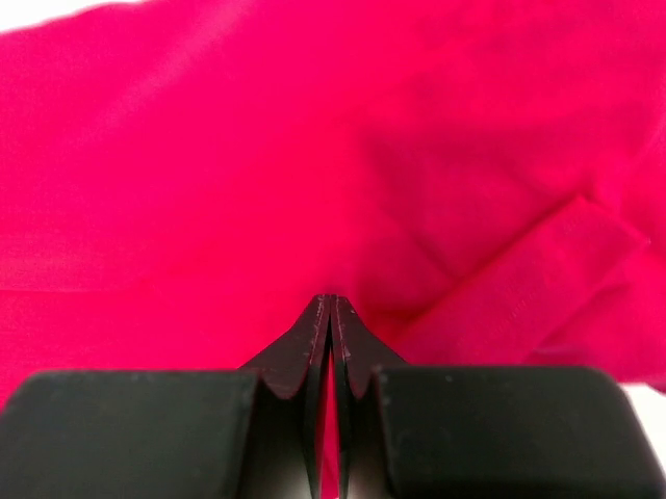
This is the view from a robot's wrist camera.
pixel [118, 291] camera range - 16.2 centimeters
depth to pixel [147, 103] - 14.7 centimeters
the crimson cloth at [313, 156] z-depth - 15.2 centimeters
